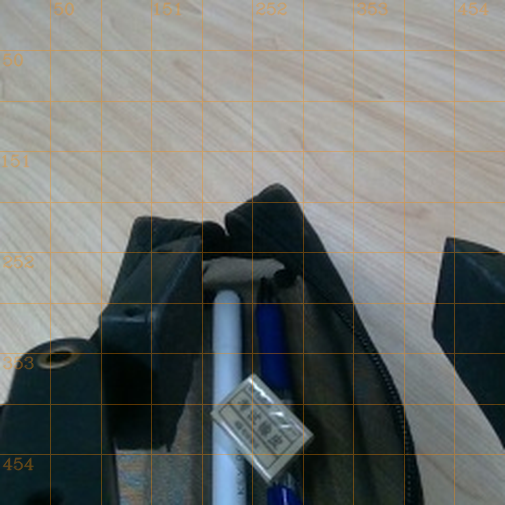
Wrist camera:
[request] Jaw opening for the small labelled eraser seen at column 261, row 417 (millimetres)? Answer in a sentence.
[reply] I'd say 23mm.
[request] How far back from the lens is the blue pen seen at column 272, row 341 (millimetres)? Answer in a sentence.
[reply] Its depth is about 198mm.
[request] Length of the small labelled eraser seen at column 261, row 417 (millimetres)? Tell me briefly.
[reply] Approximately 34mm.
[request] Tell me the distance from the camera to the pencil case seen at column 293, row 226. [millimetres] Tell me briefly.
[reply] Somewhere near 165mm.
